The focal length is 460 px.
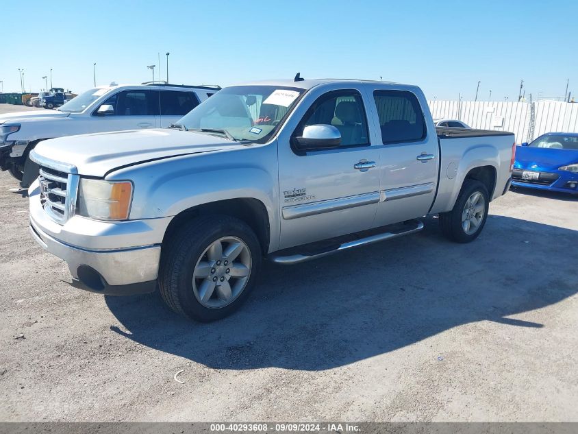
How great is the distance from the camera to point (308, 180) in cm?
411

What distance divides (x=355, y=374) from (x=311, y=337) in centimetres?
56

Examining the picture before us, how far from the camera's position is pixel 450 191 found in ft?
18.7

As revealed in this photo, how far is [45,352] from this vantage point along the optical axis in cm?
327

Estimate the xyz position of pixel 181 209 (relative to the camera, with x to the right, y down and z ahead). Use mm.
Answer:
(-781, -55, 3343)

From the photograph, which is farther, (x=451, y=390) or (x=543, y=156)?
(x=543, y=156)

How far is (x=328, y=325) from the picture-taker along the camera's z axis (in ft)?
12.5

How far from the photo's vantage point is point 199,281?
3687 mm

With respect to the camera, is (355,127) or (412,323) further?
(355,127)

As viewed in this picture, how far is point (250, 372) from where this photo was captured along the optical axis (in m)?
3.13

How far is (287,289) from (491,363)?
191cm

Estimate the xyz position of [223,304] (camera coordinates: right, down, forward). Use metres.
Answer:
(-0.54, 0.72, 3.79)

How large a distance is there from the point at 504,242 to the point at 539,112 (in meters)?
16.5

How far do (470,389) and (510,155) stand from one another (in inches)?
179

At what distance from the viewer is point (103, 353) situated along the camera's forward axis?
129 inches

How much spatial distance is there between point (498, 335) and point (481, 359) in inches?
19.1

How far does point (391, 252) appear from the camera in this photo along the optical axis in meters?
5.75

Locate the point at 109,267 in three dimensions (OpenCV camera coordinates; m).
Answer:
(-1.23, 0.34, 3.16)

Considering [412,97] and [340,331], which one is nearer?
[340,331]

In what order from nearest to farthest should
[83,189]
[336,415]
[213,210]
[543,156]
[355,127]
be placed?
[336,415], [83,189], [213,210], [355,127], [543,156]

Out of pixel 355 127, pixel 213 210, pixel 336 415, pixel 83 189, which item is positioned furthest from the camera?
pixel 355 127

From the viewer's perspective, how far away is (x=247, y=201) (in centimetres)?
385

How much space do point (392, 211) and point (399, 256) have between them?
32.1 inches
